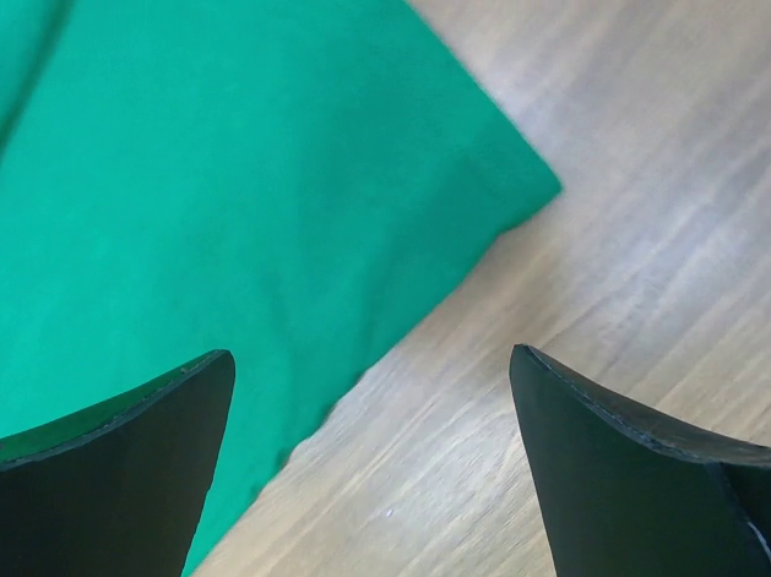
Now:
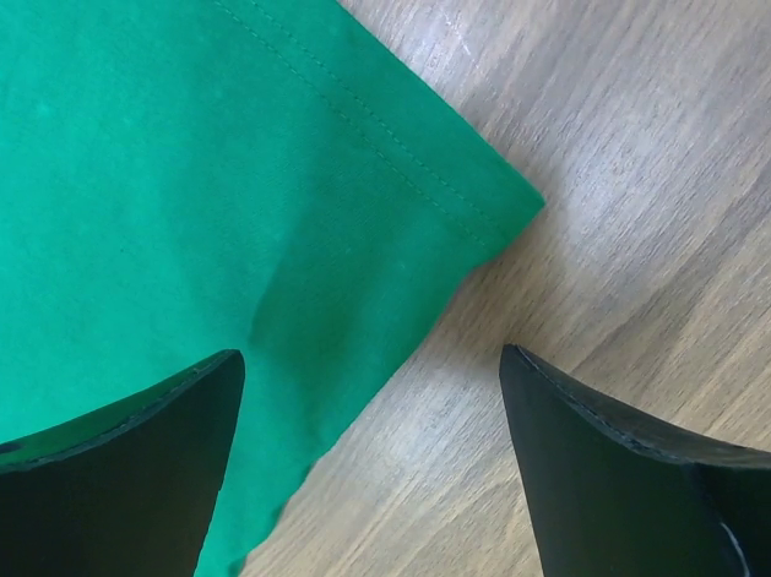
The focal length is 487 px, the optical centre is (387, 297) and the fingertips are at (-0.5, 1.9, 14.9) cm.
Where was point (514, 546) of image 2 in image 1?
[508, 473]
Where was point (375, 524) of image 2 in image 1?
[398, 439]
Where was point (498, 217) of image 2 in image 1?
[528, 191]
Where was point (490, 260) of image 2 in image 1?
[518, 222]
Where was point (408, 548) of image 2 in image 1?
[423, 464]
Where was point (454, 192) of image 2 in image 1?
[499, 172]
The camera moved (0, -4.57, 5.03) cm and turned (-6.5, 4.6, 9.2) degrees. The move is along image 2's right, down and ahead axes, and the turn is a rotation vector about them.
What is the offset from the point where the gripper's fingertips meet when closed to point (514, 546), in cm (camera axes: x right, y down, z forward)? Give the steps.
In image 1: (508, 473)
Lens distortion: small
With the camera's turn undone = (508, 473) rotated by (6.5, -4.6, -9.2) degrees = (485, 393)
Parallax in y = 393 - 546 = -153 px
Pixels from centre = 393 - 297 = 96 px
Depth = (focal length * move down - pixels from centre * move ahead) / parallax = (487 * (-4.57) - 96 * 5.03) / (-153) = (-2225.59 - 482.88) / (-153) = -2708.47 / (-153) = 17.7 cm
Right of the camera ≈ 4.7 cm
Down from the camera ≈ 9.2 cm
From the fingertips = (right, down, depth) - fingertips = (4.7, 9.2, 17.7) - (-0.5, 1.9, 14.9) = (5.2, 7.3, 2.8) cm
If I closed now, would that point be between the fingertips? no
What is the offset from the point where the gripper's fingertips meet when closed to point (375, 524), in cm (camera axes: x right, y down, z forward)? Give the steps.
In image 1: (398, 439)
Lens distortion: small
With the camera's turn undone = (398, 439) rotated by (6.5, -4.6, -9.2) degrees = (377, 381)
Parallax in y = 381 - 524 = -143 px
Pixels from centre = 381 - 297 = 84 px
Depth = (focal length * move down - pixels from centre * move ahead) / parallax = (487 * (-4.57) - 84 * 5.03) / (-143) = (-2225.59 - 422.52) / (-143) = -2648.11 / (-143) = 18.5 cm
Right of the camera = (x - centre x) * depth / focal length = (375 - 387) * 18.5 / 487 = -0.5 cm
Down from the camera = (y - centre y) * depth / focal length = (524 - 297) * 18.5 / 487 = 8.6 cm
From the fingertips = (right, down, depth) - fingertips = (-0.5, 8.6, 18.5) - (-0.5, 1.9, 14.9) = (0.0, 6.7, 3.6) cm
If I closed now, would that point be between the fingertips? no
